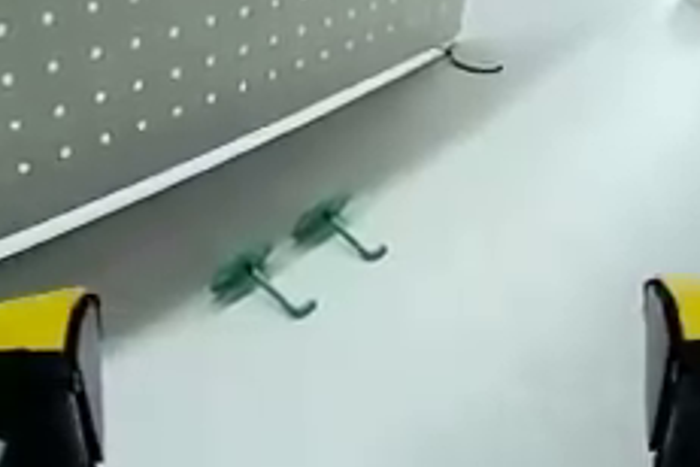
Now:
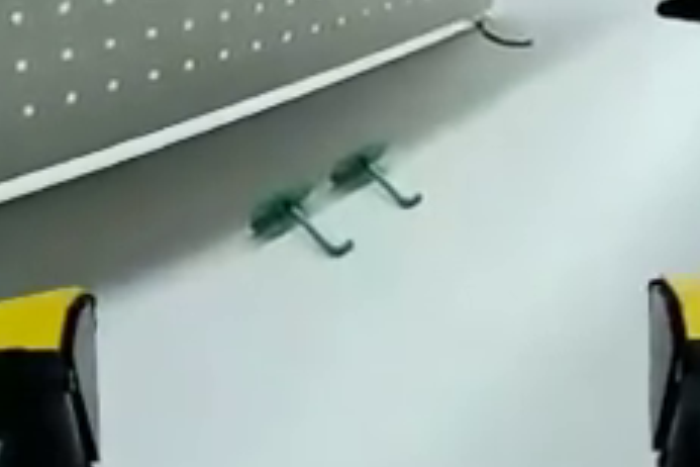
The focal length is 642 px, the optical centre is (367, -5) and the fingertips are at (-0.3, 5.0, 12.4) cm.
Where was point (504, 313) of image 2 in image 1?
[477, 362]
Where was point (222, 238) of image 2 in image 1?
[183, 303]
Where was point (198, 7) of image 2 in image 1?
[147, 66]
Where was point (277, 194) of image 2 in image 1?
[239, 255]
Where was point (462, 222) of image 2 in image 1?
[434, 264]
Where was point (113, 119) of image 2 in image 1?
[68, 185]
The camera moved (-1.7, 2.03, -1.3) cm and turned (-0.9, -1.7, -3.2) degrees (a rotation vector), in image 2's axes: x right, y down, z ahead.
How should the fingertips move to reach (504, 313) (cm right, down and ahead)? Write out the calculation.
Same point in image 1: (477, 362)
Lens distortion: too large to triangulate
Depth ≈ 27.7 cm
Right of the camera ≈ 6.6 cm
Down from the camera ≈ 15.3 cm
From the fingertips = (right, down, depth) - fingertips = (6.6, 15.3, 27.7) - (-0.3, 5.0, 12.4) = (6.9, 10.3, 15.3) cm
Is that point where the fingertips would close? no
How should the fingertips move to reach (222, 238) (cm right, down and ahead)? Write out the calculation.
Same point in image 1: (183, 303)
Lens distortion: too large to triangulate
Depth ≈ 30.5 cm
Right of the camera ≈ -7.4 cm
Down from the camera ≈ 12.3 cm
From the fingertips = (right, down, depth) - fingertips = (-7.4, 12.3, 30.5) - (-0.3, 5.0, 12.4) = (-7.1, 7.3, 18.1) cm
Is that point where the fingertips would close? no
